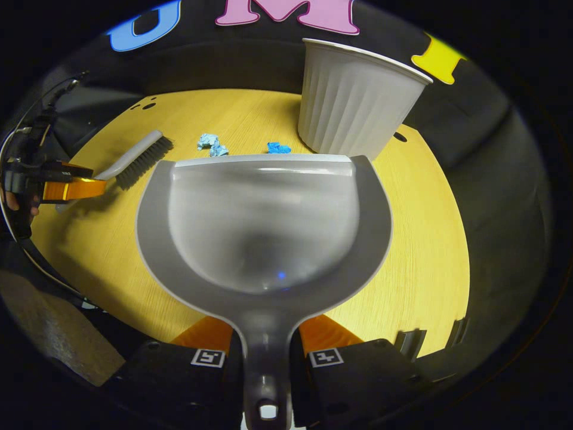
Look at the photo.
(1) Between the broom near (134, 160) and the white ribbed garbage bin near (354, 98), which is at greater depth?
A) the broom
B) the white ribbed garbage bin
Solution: A
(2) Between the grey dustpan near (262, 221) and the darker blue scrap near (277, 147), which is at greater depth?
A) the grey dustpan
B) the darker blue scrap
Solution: B
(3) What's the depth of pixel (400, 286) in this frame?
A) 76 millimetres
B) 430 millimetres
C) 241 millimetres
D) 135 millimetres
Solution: C
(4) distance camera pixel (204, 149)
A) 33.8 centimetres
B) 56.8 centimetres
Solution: A
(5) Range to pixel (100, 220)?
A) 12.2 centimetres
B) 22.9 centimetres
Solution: B
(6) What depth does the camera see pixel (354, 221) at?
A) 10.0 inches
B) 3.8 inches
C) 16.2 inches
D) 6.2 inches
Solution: D
